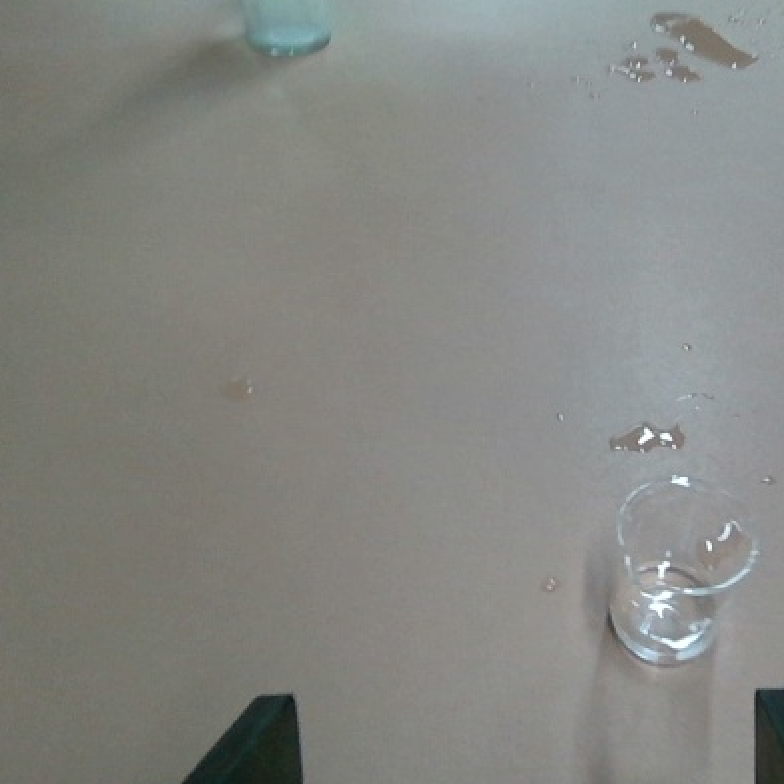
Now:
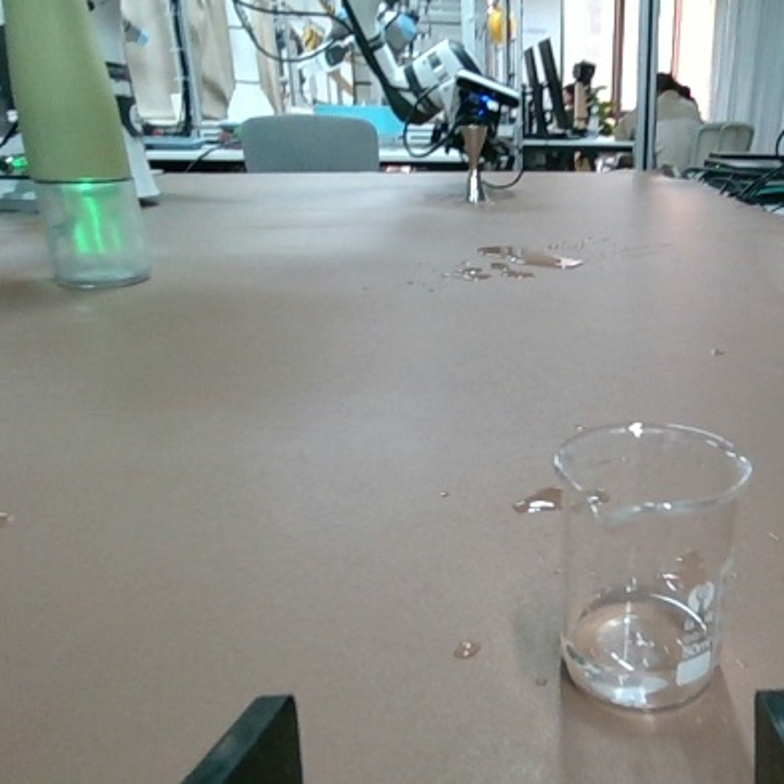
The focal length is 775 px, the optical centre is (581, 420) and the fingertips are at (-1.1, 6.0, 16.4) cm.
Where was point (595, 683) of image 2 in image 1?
[627, 640]
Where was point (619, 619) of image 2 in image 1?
[651, 597]
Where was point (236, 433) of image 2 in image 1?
[404, 306]
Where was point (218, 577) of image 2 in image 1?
[388, 480]
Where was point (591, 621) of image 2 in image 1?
[633, 590]
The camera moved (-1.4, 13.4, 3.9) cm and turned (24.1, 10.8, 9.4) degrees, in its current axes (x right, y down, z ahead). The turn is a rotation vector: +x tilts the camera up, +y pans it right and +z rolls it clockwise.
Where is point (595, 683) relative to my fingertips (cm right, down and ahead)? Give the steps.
Match in image 1: (627, 640)
Lens distortion: small
Without the rotation = (627, 640) rotated by (-24.1, -10.8, -9.4) degrees = (548, 1068)
Shift in y = 1068 − 683 = 385 px
Pixels from centre = 1068 − 420 = 648 px
Depth = (focal length × move down − pixels from centre × move ahead) / shift = (775 × 13.4 − 648 × 3.9) / 385 = (10385 − 2527.2) / 385 = 7857.8 / 385 = 20.4 cm
Right of the camera = (x − centre x) × depth / focal length = (595 − 581) × 20.4 / 775 = 0.4 cm
Down from the camera = (y − centre y) × depth / focal length = (683 − 420) × 20.4 / 775 = 6.9 cm
Offset = (right, down, depth) − fingertips = (0.4, 6.9, 20.4) − (-1.1, 6.0, 16.4) = (1.5, 0.9, 4.0) cm
Between the fingers? no
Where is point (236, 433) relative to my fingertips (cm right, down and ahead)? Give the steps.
Match in image 1: (404, 306)
Lens distortion: small
Without the rotation = (404, 306) rotated by (-24.1, -10.8, -9.4) degrees = (240, 689)
Shift in y = 689 − 433 = 256 px
Pixels from centre = 689 − 420 = 269 px
Depth = (focal length × move down − pixels from centre × move ahead) / shift = (775 × 13.4 − 269 × 3.9) / 256 = (10385 − 1049.1) / 256 = 9335.9 / 256 = 36.5 cm
Right of the camera ≈ -16.4 cm
Down from the camera ≈ 0.7 cm
Offset = (right, down, depth) − fingertips = (-16.4, 0.7, 36.5) − (-1.1, 6.0, 16.4) = (-15.3, -5.3, 20.1) cm
Between the fingers? no
